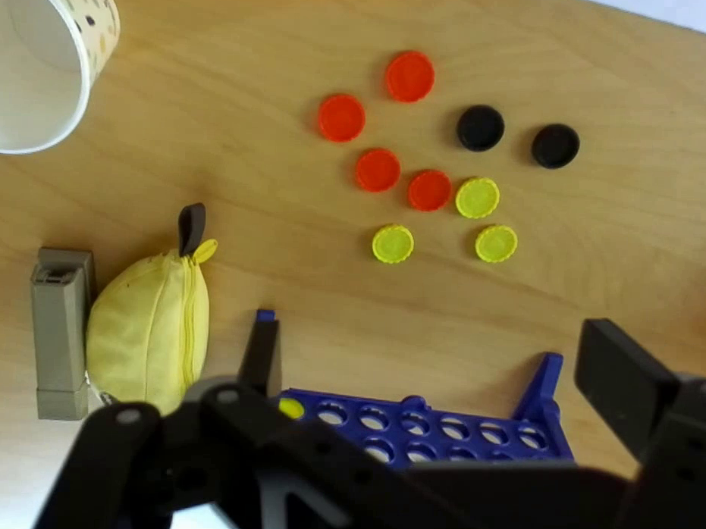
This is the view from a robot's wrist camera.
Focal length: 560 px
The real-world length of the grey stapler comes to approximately 5 in.
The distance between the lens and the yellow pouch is 16 in.
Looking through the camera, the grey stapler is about 17 in away.
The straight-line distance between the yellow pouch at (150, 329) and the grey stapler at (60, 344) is 3 in.
